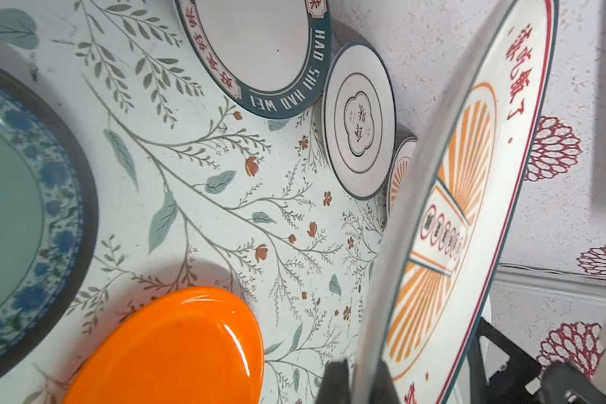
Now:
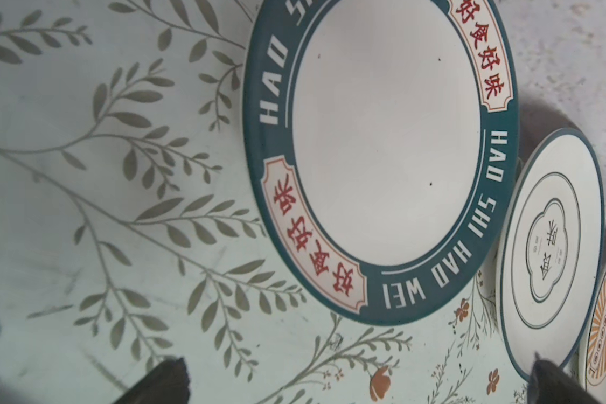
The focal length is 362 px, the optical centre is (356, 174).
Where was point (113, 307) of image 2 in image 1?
[95, 54]
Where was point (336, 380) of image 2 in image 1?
[224, 151]
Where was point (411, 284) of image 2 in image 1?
[268, 102]
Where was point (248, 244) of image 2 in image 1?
[168, 47]
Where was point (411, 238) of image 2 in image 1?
[267, 76]
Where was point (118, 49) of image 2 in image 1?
out of view
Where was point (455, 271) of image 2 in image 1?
[295, 103]
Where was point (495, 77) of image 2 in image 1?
out of view
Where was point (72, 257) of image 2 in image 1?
[73, 17]
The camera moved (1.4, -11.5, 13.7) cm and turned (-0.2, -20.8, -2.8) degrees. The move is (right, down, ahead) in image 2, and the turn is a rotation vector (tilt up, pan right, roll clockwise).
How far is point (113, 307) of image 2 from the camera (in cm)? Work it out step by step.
In image 1: (95, 54)
Lens distortion: small, but non-square pixels can throw off triangulation
Estimated depth ≈ 11.9 cm
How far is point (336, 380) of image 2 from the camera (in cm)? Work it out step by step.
In image 1: (224, 151)
Lens distortion: small, but non-square pixels can throw off triangulation
Estimated depth ≈ 17.6 cm
